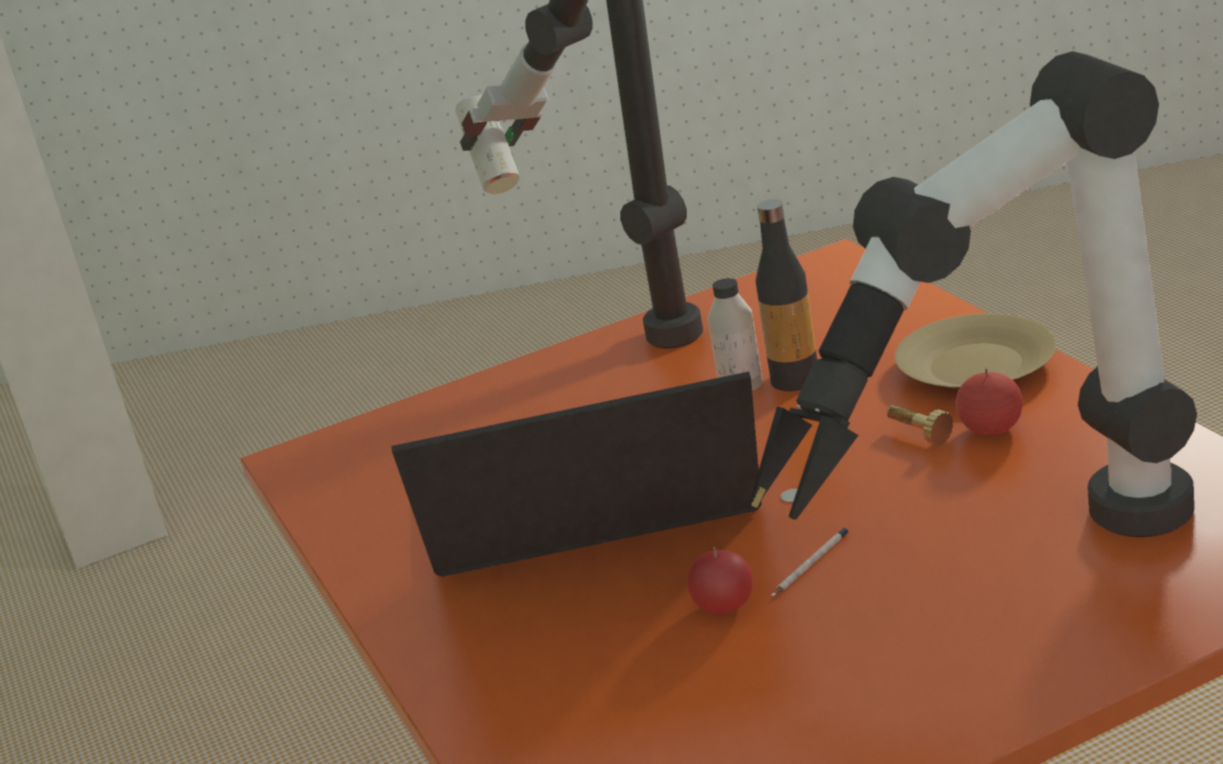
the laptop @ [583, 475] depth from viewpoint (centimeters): 184
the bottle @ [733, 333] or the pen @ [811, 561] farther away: bottle
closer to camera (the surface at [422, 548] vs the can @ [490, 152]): surface at [422, 548]
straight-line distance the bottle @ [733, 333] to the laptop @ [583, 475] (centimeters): 39
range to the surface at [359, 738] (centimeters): 309
